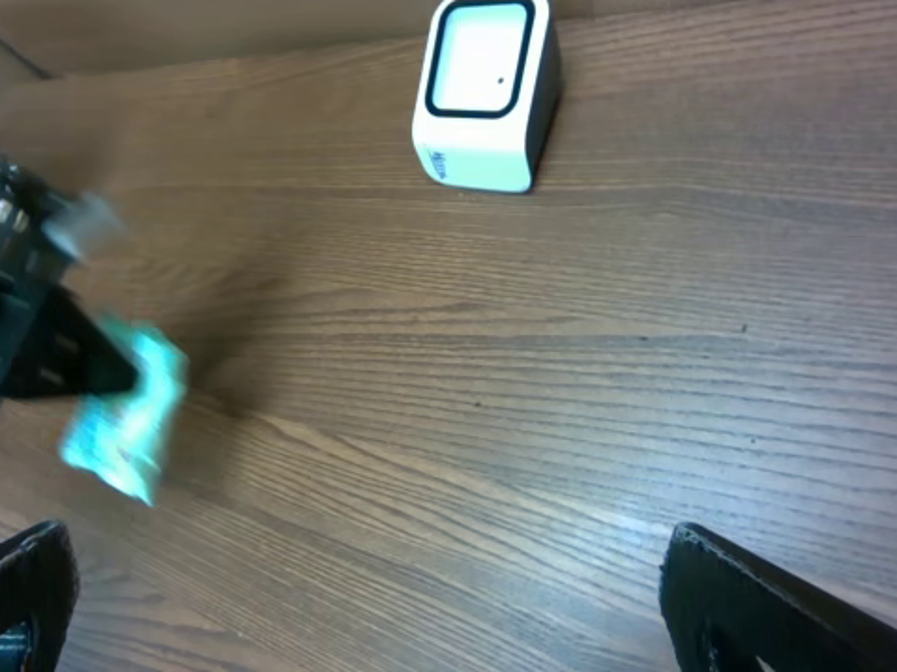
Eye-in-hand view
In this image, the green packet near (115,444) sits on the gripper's left.
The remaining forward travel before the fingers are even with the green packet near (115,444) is 25.5 cm.
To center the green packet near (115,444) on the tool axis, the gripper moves 16.4 cm left and 15.9 cm down.
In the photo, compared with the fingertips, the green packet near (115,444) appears higher.
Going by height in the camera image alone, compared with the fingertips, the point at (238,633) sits lower.
